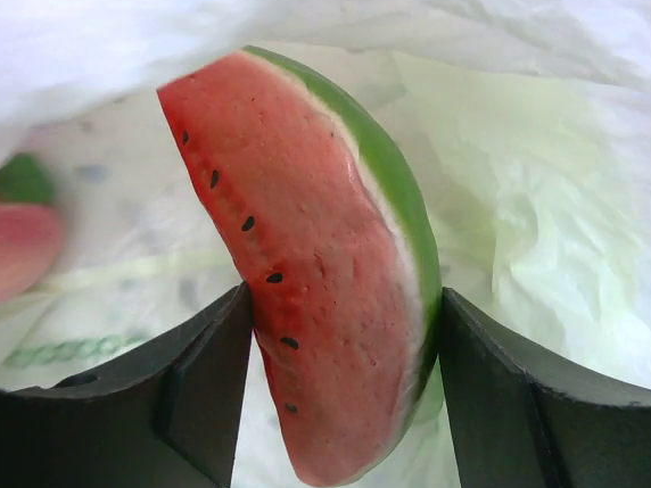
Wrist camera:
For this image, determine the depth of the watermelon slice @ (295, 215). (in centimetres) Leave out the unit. 12.3
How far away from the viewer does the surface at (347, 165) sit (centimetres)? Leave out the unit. 11.2
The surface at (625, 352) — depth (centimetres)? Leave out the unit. 19.4
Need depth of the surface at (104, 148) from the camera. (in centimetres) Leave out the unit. 21.0
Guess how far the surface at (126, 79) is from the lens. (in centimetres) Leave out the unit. 20.8
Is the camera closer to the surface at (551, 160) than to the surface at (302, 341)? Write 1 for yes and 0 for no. 0
